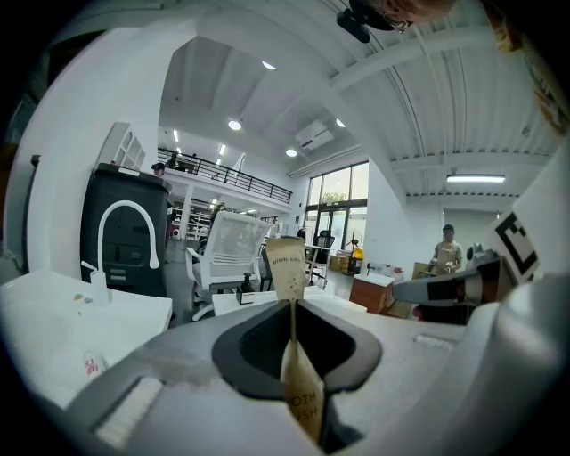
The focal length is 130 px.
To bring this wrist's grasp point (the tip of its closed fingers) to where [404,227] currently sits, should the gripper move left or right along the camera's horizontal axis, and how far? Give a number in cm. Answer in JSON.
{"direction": "right", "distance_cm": 325.6}

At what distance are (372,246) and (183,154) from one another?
7.814 m

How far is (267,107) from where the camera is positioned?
3.739 meters

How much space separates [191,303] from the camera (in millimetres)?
1035

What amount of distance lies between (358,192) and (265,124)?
15.004 feet

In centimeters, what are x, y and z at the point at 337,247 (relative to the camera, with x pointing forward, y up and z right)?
(497.2, -64.2, 190.6)

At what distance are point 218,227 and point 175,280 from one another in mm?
1329

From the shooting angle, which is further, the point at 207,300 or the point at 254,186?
the point at 254,186

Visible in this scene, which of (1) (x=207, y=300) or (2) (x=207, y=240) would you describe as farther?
(1) (x=207, y=300)

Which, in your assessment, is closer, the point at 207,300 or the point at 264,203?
the point at 207,300

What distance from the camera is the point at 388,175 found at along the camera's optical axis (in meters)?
2.127

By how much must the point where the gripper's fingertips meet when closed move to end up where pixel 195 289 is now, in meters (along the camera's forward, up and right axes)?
(1.038, -0.555, -0.951)

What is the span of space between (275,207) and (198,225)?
138.51 inches

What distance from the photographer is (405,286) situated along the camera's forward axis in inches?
4.75

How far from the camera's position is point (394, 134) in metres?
1.399

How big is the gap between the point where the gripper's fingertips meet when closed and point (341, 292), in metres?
2.788

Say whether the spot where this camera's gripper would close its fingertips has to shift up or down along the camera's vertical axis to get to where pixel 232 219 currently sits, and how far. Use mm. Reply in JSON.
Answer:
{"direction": "up", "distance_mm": 123}

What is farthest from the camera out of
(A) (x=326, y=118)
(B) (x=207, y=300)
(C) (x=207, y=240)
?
(A) (x=326, y=118)

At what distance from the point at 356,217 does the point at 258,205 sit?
4.236 meters

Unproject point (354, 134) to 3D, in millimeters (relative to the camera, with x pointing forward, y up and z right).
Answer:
(1439, 1279, 876)

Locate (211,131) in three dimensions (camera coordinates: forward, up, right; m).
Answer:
(4.255, 4.025, -3.080)

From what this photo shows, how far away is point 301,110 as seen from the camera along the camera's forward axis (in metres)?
3.656

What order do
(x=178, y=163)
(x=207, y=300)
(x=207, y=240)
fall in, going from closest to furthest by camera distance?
(x=207, y=240), (x=207, y=300), (x=178, y=163)

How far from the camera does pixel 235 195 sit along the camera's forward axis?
17.859ft

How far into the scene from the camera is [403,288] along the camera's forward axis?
12.2cm

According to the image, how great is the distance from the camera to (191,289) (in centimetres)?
128.1

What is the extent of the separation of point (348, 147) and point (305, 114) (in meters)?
1.952
